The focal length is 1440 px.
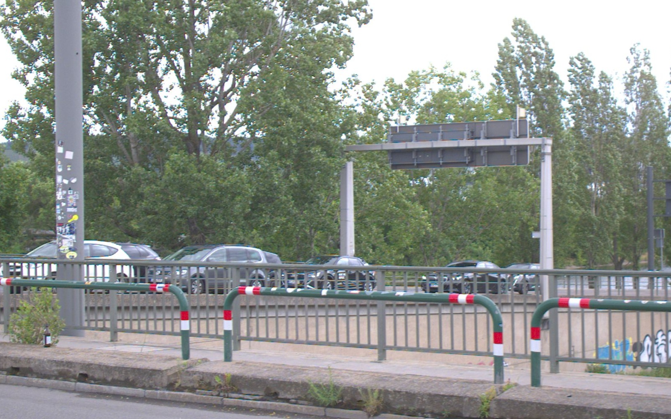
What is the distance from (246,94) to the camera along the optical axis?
65.8 meters

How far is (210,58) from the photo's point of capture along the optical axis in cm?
6049

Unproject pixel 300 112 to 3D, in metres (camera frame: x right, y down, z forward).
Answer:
(-1.53, -4.21, 62.81)

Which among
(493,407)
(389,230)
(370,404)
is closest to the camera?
(493,407)

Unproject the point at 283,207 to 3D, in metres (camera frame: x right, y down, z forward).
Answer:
(-2.29, -0.07, 63.11)

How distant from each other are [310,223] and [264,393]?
173 ft

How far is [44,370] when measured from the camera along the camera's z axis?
14.3m

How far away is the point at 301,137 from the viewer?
6337cm

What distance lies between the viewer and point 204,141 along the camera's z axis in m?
69.1

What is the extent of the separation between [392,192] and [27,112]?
20086 mm

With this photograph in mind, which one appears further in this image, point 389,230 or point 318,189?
point 389,230

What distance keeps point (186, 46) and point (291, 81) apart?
10966 mm

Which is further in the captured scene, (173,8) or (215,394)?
(173,8)

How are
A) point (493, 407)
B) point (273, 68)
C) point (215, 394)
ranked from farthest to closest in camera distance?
point (273, 68), point (215, 394), point (493, 407)

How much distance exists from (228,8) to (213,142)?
35.1ft

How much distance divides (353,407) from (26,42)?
53.3 meters

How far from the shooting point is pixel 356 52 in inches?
2539

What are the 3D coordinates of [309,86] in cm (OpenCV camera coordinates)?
(-116, -554, 6499)

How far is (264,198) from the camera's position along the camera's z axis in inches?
2480

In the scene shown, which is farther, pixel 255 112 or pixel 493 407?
pixel 255 112

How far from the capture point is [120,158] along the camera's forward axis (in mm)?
63876

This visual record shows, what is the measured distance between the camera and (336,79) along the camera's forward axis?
65.5 meters

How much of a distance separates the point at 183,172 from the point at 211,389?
4801 centimetres
